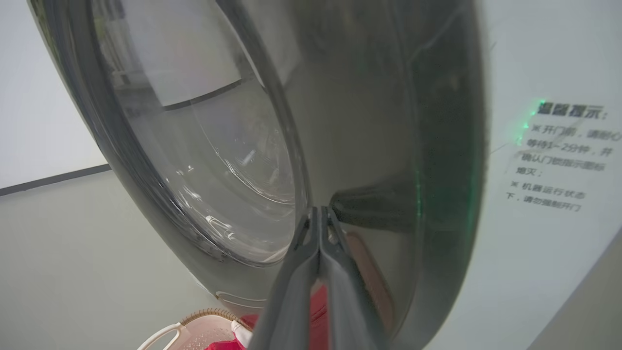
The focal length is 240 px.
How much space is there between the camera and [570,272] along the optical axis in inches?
3.63

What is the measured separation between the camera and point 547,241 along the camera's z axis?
91 mm

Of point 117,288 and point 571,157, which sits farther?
point 117,288

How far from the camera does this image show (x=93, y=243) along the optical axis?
2.692 feet

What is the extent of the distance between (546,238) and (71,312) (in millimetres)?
932

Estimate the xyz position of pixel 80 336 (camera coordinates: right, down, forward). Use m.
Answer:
(-0.542, 0.369, 0.516)

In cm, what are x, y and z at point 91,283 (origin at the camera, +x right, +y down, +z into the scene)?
(-64.3, 30.8, 65.7)

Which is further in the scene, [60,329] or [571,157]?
[60,329]

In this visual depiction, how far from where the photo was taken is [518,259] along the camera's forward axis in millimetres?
101

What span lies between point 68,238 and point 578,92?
4.249ft

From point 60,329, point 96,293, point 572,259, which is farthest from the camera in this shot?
point 96,293

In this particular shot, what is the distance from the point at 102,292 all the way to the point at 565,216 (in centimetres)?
91.4

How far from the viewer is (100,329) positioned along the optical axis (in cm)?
52.7

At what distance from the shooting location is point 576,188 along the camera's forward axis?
7.9 centimetres

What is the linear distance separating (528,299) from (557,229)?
4.2 centimetres

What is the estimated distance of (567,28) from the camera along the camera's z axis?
6.3 cm

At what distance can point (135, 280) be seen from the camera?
0.65 m

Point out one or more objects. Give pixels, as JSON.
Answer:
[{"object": "door", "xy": [204, 146]}]
